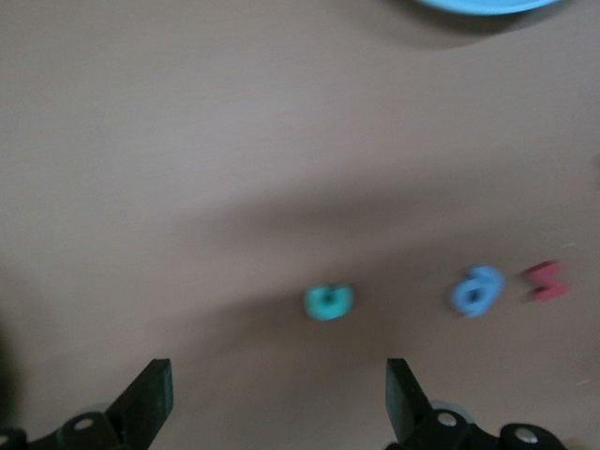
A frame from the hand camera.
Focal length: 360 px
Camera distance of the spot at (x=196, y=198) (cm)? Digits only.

23.2

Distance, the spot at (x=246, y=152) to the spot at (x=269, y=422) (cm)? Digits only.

19.0

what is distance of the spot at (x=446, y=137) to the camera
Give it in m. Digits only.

0.235

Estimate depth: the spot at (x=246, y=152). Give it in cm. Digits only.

22.9

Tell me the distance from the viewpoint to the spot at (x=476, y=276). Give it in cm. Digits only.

24.4

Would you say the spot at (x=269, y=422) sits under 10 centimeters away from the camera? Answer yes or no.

No.

